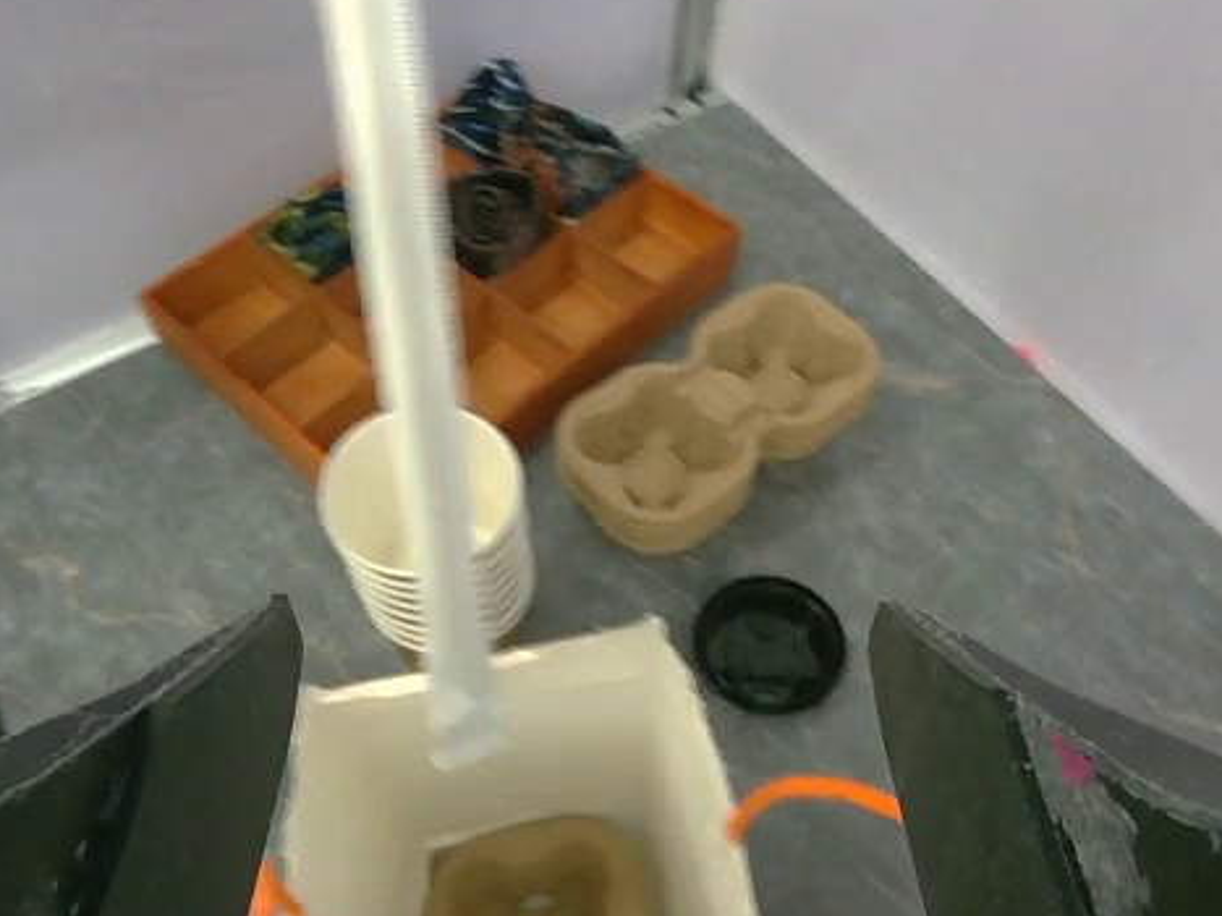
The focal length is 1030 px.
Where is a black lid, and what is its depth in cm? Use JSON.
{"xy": [768, 639], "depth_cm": 61.7}
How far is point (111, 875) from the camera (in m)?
0.09
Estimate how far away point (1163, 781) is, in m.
0.08
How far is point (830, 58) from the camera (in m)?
0.80
